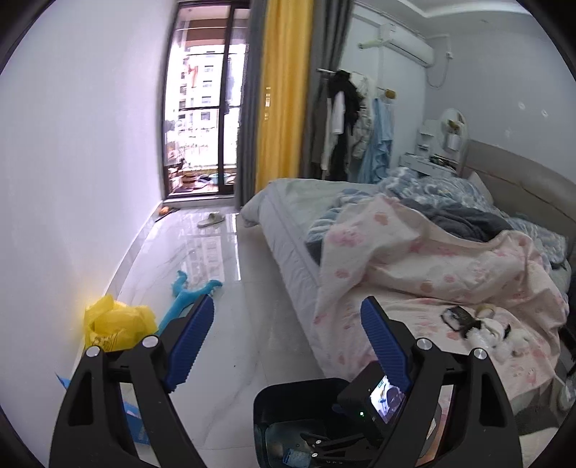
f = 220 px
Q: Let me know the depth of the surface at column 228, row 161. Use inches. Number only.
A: 81.6
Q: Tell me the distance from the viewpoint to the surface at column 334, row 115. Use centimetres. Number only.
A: 160.0
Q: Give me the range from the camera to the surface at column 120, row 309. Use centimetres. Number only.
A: 63.0
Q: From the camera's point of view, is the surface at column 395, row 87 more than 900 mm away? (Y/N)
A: Y
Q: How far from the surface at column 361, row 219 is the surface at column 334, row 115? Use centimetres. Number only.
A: 153.7
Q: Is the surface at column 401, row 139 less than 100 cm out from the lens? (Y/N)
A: N
